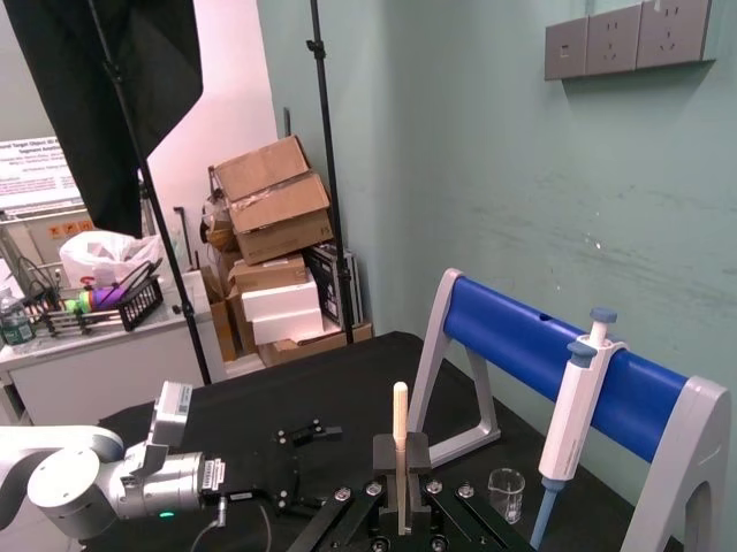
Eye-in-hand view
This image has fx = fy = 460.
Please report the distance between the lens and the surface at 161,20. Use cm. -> Looks like 110.7 cm.
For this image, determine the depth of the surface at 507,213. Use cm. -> The camera is 101.7 cm from the surface at 507,213.
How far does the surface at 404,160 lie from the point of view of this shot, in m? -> Maybe 1.373 m.
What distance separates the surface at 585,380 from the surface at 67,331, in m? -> Around 1.334 m, point to point.
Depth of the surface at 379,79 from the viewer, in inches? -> I'd estimate 55.0 in.
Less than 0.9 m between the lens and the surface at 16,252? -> No
